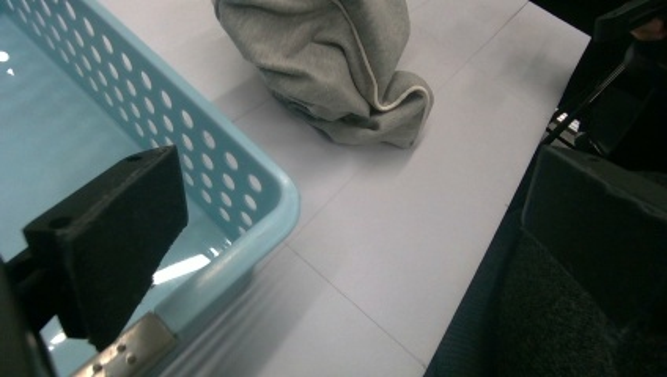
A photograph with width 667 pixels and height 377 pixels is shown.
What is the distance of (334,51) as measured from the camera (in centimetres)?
21.6

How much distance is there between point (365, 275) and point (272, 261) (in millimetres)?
58

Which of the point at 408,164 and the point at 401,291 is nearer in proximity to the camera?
the point at 401,291

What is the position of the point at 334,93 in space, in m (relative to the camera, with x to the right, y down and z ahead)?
(0.000, -0.059, 0.210)

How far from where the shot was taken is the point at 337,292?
0.662 ft

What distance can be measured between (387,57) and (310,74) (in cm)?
5.8

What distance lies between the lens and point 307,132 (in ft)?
0.863

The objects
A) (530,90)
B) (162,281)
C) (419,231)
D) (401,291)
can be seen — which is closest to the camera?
(162,281)

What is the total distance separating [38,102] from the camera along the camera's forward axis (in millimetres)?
213

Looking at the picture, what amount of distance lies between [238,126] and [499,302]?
230 millimetres

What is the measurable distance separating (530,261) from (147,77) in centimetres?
27.3

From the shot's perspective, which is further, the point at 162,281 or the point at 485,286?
the point at 485,286

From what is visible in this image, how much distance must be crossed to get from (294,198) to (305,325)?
0.297 feet

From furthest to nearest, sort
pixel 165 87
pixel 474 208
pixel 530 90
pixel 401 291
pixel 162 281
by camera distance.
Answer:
pixel 530 90, pixel 474 208, pixel 401 291, pixel 162 281, pixel 165 87

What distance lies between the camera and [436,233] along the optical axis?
245 millimetres

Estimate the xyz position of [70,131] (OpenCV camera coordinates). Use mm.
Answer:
(-163, -36, 209)

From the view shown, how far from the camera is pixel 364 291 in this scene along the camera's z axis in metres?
0.207

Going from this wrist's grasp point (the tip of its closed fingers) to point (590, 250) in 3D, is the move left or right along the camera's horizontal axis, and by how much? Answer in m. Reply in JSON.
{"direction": "right", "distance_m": 0.049}

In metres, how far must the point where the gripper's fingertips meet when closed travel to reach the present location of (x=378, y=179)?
0.152

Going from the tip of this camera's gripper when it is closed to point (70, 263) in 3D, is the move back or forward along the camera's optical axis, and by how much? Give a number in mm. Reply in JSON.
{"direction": "back", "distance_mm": 54}

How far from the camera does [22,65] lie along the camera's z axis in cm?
22.5

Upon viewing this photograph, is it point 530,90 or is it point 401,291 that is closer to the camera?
point 401,291

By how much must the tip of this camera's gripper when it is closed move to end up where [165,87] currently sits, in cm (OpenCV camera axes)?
(-8.0, -4.1, 4.4)

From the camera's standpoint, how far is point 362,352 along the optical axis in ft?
0.616

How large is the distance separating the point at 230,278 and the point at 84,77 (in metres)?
0.186

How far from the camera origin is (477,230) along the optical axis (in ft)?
0.842

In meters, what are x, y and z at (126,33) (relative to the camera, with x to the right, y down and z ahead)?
(-0.094, -0.070, 0.153)
